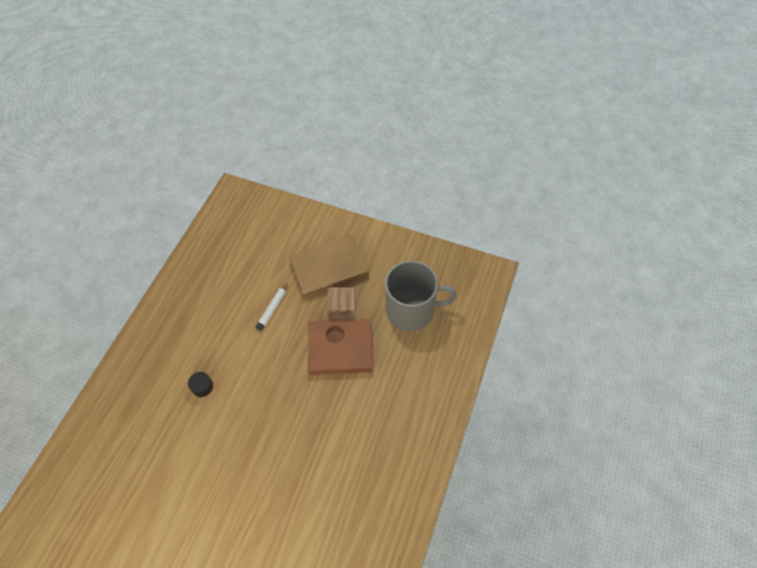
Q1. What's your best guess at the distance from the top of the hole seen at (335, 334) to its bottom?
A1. 1.2 cm

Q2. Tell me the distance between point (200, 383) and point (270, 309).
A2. 18.3 cm

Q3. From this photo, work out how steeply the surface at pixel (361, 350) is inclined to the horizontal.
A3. 0°

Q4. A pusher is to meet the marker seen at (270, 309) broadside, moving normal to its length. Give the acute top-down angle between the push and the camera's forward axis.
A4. 64°

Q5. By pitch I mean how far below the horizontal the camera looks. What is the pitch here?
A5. 60°

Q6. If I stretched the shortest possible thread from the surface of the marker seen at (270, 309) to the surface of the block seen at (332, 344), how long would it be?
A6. 7.3 cm

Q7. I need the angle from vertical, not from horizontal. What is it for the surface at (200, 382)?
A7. 89°

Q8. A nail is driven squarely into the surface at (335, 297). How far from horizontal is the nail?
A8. 90°

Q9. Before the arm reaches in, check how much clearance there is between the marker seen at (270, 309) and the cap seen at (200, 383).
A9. 12.0 cm

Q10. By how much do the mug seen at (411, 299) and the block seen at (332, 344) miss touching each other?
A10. 3.3 cm

